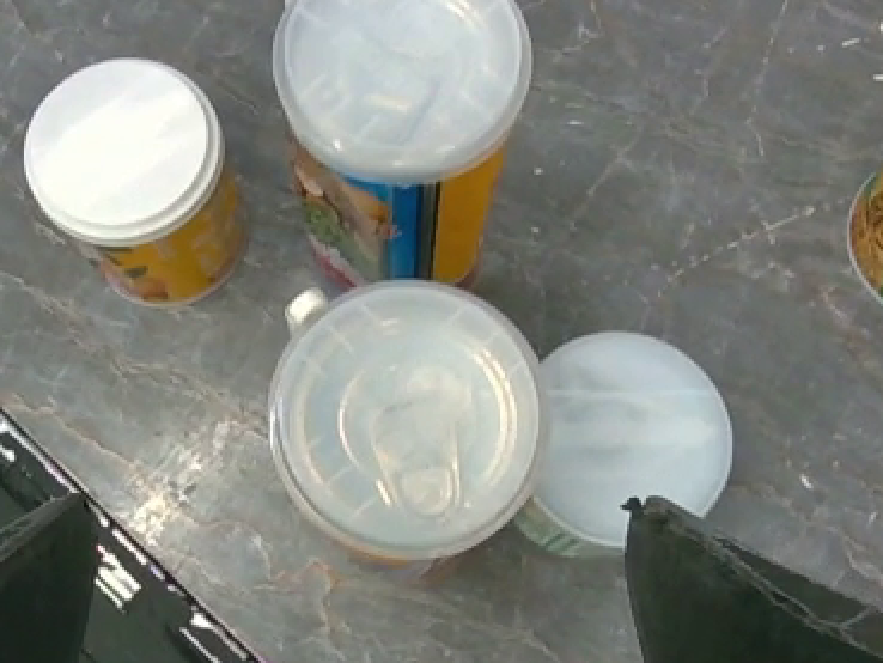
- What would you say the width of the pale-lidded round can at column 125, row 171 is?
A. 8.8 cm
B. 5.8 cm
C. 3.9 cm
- A.
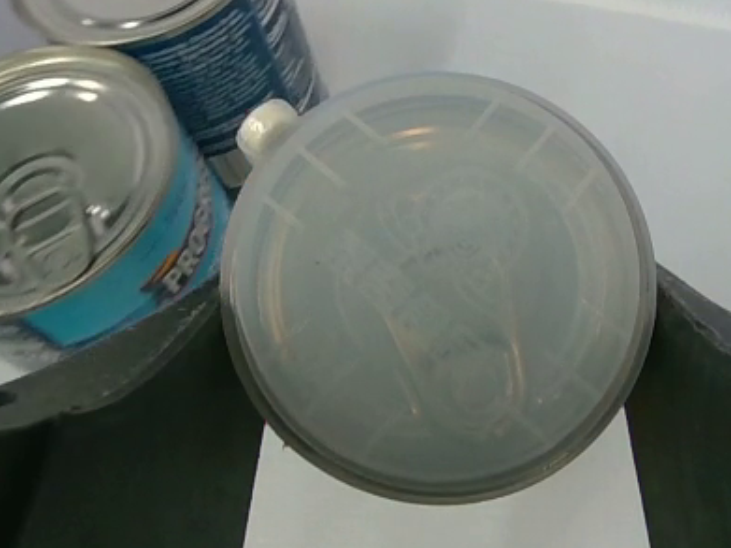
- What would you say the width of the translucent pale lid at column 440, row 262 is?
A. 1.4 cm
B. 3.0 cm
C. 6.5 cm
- C.
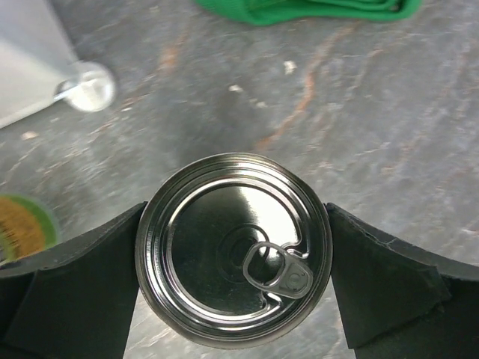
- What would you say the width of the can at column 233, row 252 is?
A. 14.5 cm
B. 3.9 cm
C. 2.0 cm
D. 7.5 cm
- D.
